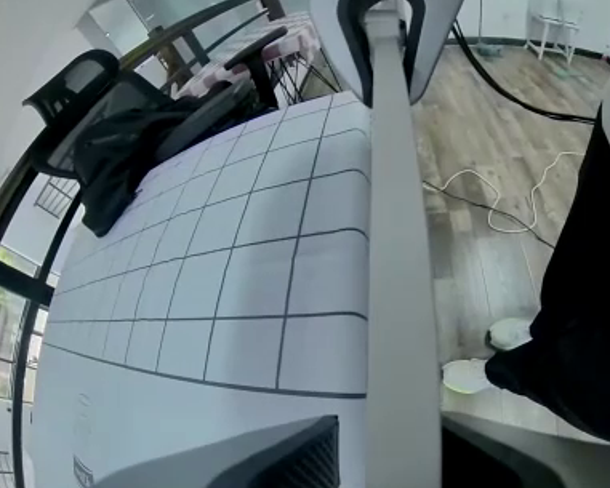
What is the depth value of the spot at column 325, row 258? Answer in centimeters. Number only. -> 18.7
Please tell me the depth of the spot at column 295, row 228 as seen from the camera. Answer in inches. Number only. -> 8.6
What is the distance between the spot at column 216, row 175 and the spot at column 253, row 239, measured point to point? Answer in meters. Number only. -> 0.150
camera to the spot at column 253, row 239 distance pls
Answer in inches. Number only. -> 9.2
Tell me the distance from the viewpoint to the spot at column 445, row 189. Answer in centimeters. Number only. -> 105.4
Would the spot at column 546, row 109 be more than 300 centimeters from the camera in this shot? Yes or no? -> No.
